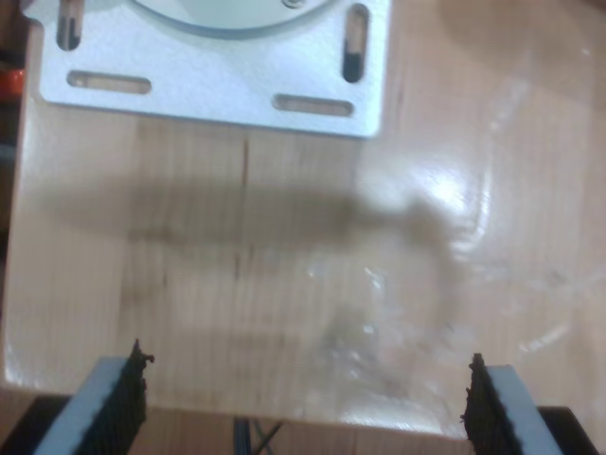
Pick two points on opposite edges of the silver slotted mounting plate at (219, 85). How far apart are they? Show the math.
Real span ≈ 12.7 cm
Edges: (40, 69), (384, 69)
Span in the image = 384 - 40 = 344 px
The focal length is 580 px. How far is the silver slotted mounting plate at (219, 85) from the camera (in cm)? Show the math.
Depth = focal length * real span / span in the image = 580 * 12.7 / 344 = 21.4 cm
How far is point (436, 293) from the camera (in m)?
0.226
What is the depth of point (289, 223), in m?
0.223
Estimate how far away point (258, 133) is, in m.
0.220
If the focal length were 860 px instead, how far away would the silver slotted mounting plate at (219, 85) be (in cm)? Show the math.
Depth = focal length * real span / span in the image = 860 * 12.7 / 344 = 31.8 cm
